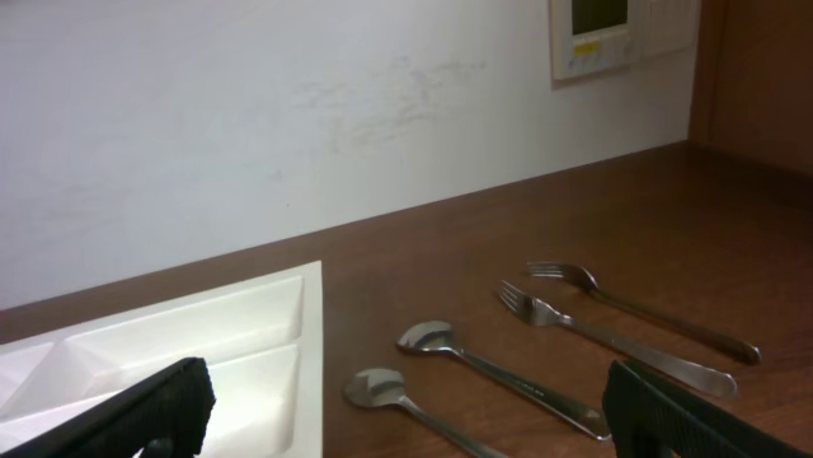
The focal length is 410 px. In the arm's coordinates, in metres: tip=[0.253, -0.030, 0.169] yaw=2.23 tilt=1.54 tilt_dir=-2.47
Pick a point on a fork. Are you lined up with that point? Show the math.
Fork: at (715, 382)
Where the gripper would land if lowered straight down: below the image
Offset right in the image ~ 0.179 m
Offset up in the image ~ 0.132 m
Image right, in the arm's axes = (cos(yaw), sin(yaw)) = (cos(2.23), sin(2.23)) = (-0.612, 0.790)
Image up, in the arm's axes = (-sin(yaw), cos(yaw)) = (-0.790, -0.612)
Move = offset right * image right + offset up * image up = 0.179 * (-0.612, 0.790) + 0.132 * (-0.790, -0.612) = (-0.214, 0.061) m
New position = tip + move = (0.253, -0.030) + (-0.214, 0.061) = (0.039, 0.031) m
Length of the move = sqrt((-0.214)**2 + 0.061**2) = 0.223 m
Lined up (within 0.02 m)? 0.223 >= 0.02, so no
